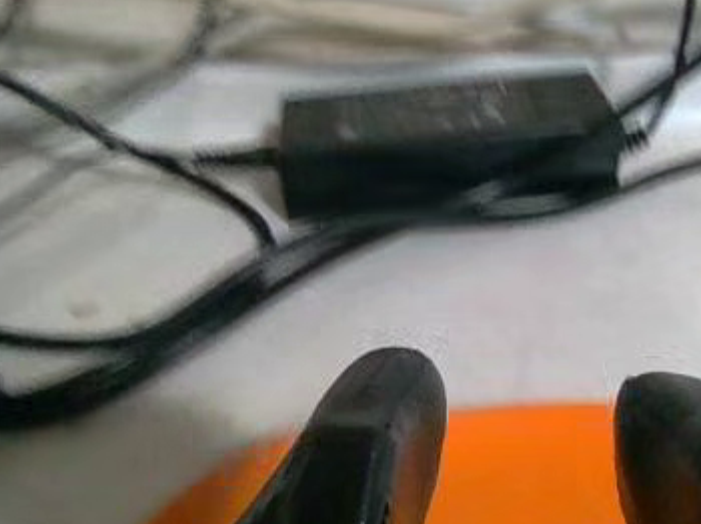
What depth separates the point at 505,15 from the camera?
0.36m

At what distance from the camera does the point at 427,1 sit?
1.189 ft

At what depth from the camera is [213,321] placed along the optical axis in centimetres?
29.6

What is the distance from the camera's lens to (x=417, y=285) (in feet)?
1.01

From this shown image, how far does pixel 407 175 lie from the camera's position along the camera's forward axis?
339mm

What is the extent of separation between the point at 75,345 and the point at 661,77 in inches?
9.86

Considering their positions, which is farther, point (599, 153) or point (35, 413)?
point (599, 153)

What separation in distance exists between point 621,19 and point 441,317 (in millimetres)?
158

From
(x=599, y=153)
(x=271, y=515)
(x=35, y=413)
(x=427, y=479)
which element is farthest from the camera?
(x=599, y=153)

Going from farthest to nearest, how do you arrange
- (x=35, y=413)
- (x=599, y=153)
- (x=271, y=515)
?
(x=599, y=153), (x=35, y=413), (x=271, y=515)

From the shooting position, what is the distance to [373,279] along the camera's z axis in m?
0.31

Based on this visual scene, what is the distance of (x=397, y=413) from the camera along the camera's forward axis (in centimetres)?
8.1

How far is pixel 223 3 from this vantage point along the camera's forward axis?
1.233 ft

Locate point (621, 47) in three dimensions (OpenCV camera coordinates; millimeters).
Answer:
(117, -93, 348)

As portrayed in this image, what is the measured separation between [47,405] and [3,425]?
0.01 meters

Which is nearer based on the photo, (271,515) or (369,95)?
(271,515)

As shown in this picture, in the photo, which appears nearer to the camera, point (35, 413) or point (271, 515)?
point (271, 515)

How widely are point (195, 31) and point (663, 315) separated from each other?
0.24 m

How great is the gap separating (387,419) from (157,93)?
341mm

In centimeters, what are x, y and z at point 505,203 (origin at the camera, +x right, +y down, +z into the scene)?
(6.4, -2.4, 33.8)

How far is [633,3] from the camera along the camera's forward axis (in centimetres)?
34.1

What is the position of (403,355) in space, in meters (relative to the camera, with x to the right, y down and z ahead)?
(0.007, 0.012, 0.103)

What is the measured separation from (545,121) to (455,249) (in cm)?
6.7
